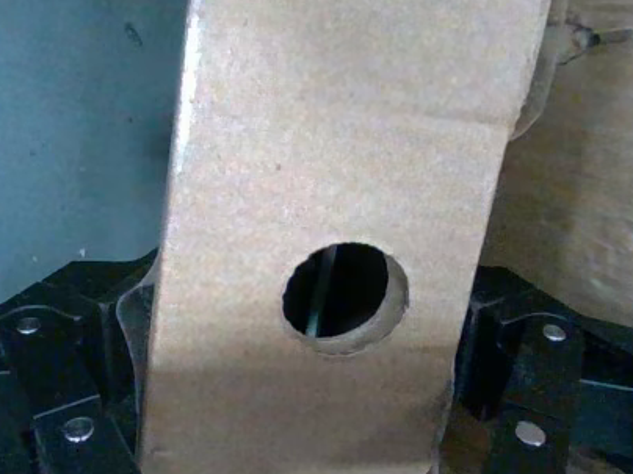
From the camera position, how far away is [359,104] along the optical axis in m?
0.106

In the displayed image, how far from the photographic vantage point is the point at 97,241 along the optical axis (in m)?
0.254

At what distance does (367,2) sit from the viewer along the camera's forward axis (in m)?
0.101

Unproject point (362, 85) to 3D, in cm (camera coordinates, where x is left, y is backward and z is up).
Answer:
(-0.7, -10.5, 2.3)

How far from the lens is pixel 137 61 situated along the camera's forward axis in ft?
0.775

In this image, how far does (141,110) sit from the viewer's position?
0.795 feet

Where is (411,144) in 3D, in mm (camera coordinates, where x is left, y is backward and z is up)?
(-15, -110, 15)

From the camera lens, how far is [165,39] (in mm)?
236

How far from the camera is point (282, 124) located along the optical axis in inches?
4.09

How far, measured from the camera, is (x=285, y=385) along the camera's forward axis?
11.8 centimetres

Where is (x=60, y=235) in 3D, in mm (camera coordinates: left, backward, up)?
(97, -250, 0)

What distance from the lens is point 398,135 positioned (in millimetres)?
109

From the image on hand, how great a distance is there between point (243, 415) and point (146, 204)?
0.499 feet
